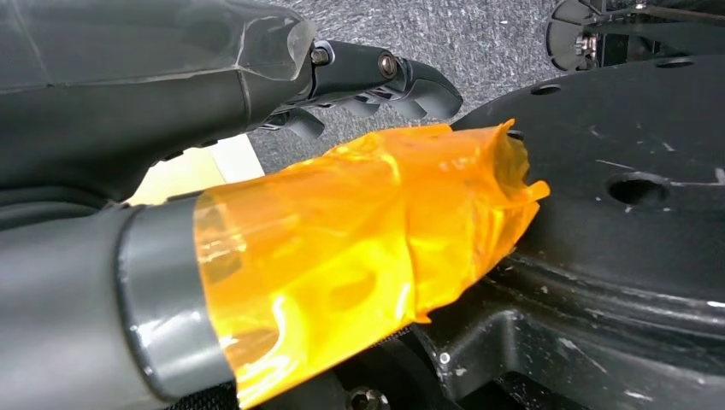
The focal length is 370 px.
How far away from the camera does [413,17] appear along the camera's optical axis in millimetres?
780

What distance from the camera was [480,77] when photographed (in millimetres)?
772

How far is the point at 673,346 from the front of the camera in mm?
52

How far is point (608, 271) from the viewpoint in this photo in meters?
0.06

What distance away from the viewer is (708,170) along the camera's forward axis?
66mm

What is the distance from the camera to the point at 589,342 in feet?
0.18

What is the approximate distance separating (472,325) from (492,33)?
77.1 cm

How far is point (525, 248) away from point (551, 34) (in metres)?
0.71

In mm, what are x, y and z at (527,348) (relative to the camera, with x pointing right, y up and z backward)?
(30, -25, -66)

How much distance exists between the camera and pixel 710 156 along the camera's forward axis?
6.9cm

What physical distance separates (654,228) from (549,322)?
0.02 meters

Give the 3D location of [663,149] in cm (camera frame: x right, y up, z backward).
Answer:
(6.1, 1.2, -7.5)

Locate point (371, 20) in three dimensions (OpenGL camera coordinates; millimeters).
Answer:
(21, 425, -838)

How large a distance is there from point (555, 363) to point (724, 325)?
0.077 ft

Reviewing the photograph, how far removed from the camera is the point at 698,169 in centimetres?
6.7

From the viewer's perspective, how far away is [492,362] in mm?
69

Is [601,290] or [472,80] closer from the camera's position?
[601,290]

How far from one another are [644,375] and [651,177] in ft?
0.12

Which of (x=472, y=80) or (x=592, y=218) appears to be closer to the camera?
(x=592, y=218)

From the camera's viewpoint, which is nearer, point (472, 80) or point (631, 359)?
point (631, 359)
